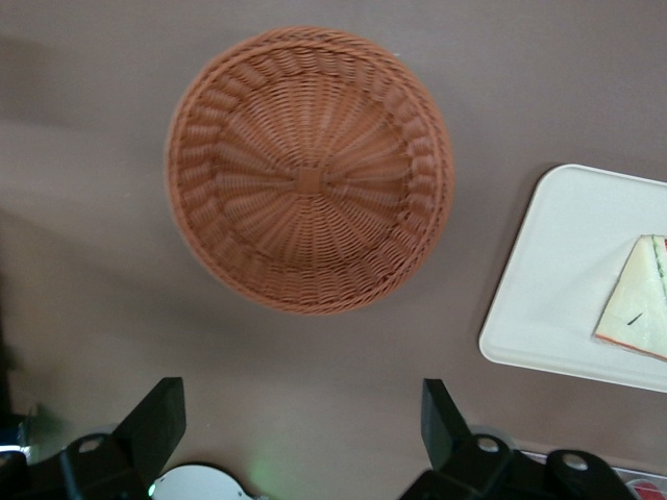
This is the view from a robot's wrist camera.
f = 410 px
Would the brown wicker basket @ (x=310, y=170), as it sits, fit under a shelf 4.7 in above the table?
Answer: yes
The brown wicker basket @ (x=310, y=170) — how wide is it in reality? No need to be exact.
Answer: 11 in
